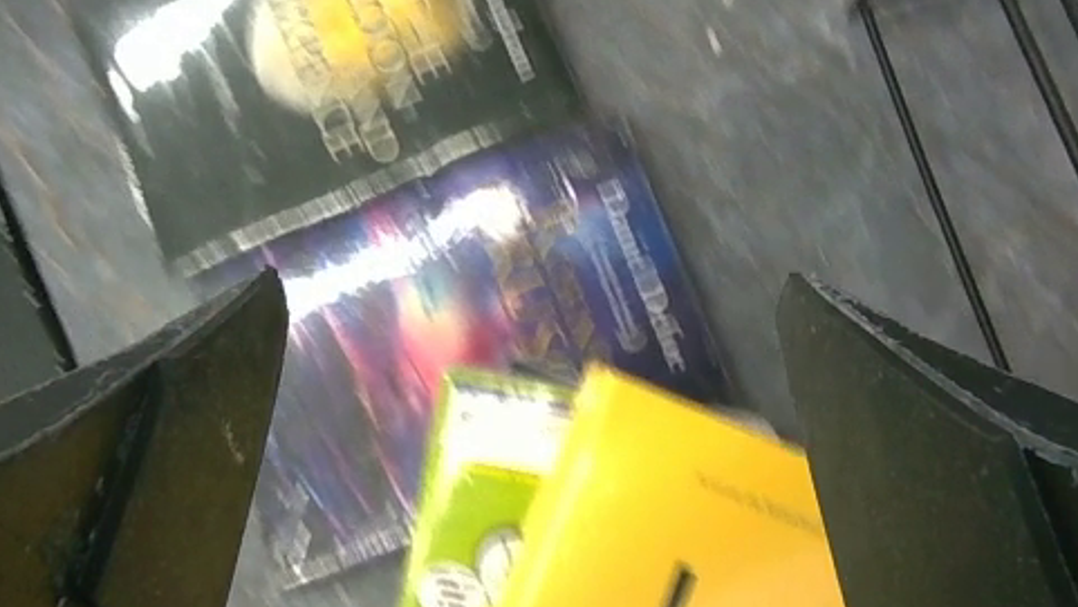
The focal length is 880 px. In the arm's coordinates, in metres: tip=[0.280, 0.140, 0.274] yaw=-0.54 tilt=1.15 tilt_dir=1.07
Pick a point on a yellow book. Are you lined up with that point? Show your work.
Yellow book: pixel (673, 592)
Spot straight below the gripper: (587, 375)
Error right in the image ≈ 0.028 m
Error up in the image ≈ -0.076 m
Image right, in the arm's axes = (cos(yaw), sin(yaw)) = (cos(-0.54), sin(-0.54)) = (0.858, -0.514)
Image up, in the arm's axes = (-sin(yaw), cos(yaw)) = (0.514, 0.858)
Move = error right * image right + error up * image up = 0.028 * (0.858, -0.514) + (-0.076) * (0.514, 0.858) = (-0.015, -0.080) m
Target = tip + move = (0.280, 0.140) + (-0.015, -0.080) = (0.265, 0.060) m
Length of the move = sqrt((-0.015)^2 + (-0.080)^2) = 0.081 m
Lined up (within 0.02 m)? 0.081 >= 0.02, so no
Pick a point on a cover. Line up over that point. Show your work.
Cover: pixel (301, 68)
Spot straight below the gripper: (587, 375)
Error right in the image ≈ -0.136 m
Error up in the image ≈ 0.148 m
Image right, in the arm's axes = (cos(yaw), sin(yaw)) = (cos(-0.54), sin(-0.54)) = (0.858, -0.514)
Image up, in the arm's axes = (-sin(yaw), cos(yaw)) = (0.514, 0.858)
Move = error right * image right + error up * image up = -0.136 * (0.858, -0.514) + 0.148 * (0.514, 0.858) = (-0.041, 0.197) m
Target = tip + move = (0.280, 0.140) + (-0.041, 0.197) = (0.239, 0.337) m
Length of the move = sqrt((-0.041)^2 + 0.197^2) = 0.201 m
Lined up before moving (within 0.02 m)? 0.201 >= 0.02, so no
